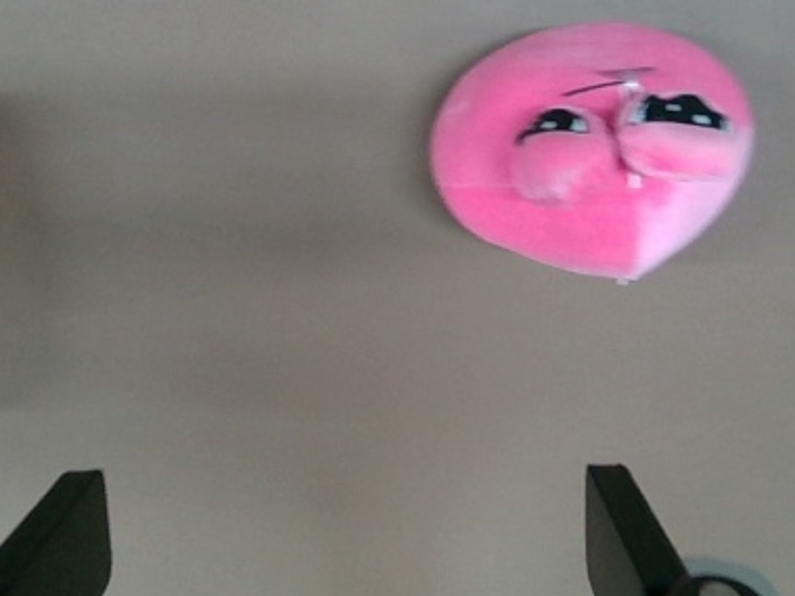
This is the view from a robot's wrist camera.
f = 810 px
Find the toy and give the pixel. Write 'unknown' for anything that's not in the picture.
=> [591, 153]
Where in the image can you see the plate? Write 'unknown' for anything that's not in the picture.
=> unknown
